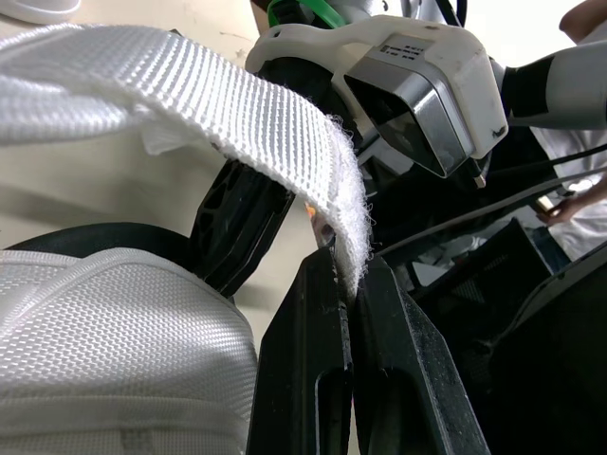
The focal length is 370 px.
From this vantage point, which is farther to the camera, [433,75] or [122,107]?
[433,75]

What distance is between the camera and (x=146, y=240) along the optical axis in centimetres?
14.1

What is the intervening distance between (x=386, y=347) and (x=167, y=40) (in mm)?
70

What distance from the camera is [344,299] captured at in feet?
0.239

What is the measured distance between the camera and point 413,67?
0.106m

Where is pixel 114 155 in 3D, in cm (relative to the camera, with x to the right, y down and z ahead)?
(-9.7, -3.7, 19.0)

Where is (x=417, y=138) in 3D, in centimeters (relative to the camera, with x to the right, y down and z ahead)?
(3.6, -2.8, 11.7)

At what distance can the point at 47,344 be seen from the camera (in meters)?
0.081

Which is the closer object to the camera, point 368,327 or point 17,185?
point 368,327

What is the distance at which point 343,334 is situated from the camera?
62 mm

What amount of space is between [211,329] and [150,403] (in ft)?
0.076

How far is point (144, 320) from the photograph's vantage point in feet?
0.308

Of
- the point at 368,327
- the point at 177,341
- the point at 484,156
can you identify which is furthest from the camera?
the point at 484,156

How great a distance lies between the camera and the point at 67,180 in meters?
0.165

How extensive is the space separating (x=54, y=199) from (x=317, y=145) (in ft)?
0.441

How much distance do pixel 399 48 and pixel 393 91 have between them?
1.9 centimetres

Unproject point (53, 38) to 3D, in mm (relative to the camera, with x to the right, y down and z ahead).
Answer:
(-47, -36, 69)

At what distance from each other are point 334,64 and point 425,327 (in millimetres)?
114

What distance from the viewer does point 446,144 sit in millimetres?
115

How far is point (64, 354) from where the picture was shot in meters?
0.082

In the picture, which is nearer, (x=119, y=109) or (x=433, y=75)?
(x=119, y=109)

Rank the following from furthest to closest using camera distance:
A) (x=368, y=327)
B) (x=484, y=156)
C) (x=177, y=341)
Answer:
(x=484, y=156), (x=177, y=341), (x=368, y=327)

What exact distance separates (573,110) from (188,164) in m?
0.264
